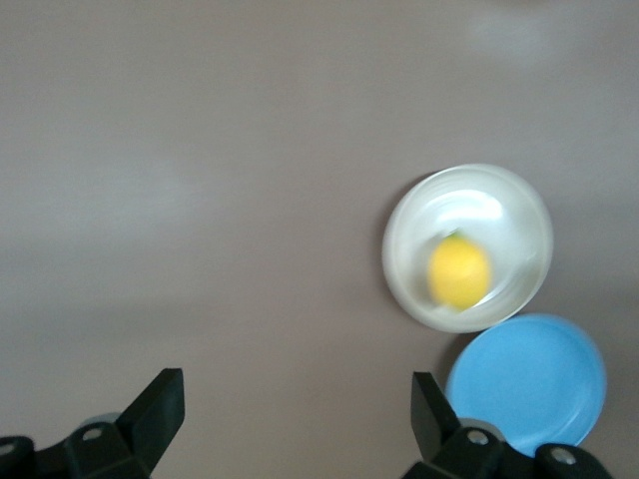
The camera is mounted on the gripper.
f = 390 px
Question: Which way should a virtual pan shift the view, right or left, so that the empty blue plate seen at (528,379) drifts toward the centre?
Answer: right

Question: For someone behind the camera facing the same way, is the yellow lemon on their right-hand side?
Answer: yes

